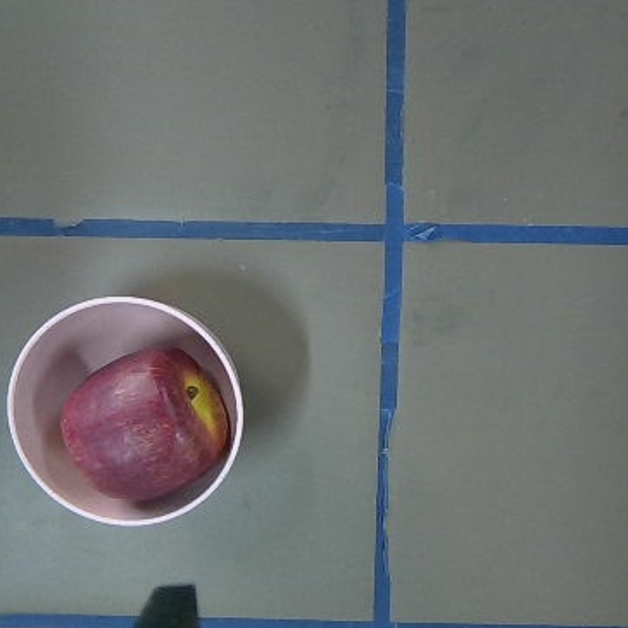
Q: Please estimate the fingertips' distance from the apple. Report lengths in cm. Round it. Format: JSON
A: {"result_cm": 26}
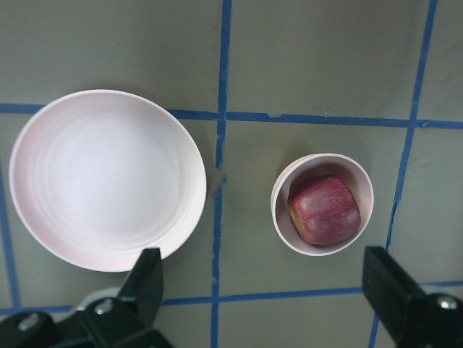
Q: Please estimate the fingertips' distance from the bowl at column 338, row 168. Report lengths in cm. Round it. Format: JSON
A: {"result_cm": 27}
